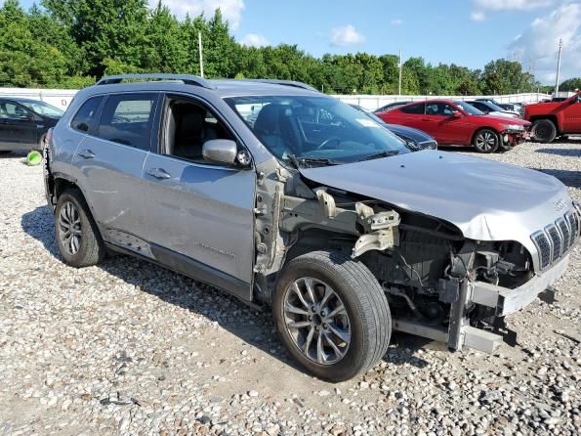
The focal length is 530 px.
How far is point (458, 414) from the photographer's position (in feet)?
10.2

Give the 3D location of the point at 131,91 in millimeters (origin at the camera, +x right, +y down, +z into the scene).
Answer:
(-1458, -1158, 4890)

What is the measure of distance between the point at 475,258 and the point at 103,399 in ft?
7.97

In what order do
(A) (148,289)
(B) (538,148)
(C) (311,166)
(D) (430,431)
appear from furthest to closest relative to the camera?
(B) (538,148) → (A) (148,289) → (C) (311,166) → (D) (430,431)

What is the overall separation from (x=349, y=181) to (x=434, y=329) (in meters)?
1.04

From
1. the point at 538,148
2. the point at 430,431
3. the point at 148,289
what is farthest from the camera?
the point at 538,148

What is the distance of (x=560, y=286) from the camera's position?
16.4 ft

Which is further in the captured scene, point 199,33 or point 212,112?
point 199,33

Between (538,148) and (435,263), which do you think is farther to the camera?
(538,148)

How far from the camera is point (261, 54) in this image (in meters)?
62.9

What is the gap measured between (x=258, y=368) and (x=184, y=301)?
1.40 metres

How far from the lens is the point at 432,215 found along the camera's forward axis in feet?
9.71

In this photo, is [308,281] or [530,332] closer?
[308,281]

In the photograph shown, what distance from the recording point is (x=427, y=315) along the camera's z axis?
338 centimetres

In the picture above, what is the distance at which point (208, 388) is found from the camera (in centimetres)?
342

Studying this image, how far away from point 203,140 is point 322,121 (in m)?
0.99

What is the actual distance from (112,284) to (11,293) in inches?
36.1

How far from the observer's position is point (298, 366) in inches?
144

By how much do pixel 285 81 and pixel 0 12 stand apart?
4813 cm

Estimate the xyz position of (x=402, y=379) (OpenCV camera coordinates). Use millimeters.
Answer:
(740, 1064, 3472)

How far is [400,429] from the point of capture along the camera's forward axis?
117 inches

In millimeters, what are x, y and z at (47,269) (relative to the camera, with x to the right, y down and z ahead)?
(-2609, 550, 5717)

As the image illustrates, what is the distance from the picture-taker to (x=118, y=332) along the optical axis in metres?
4.26
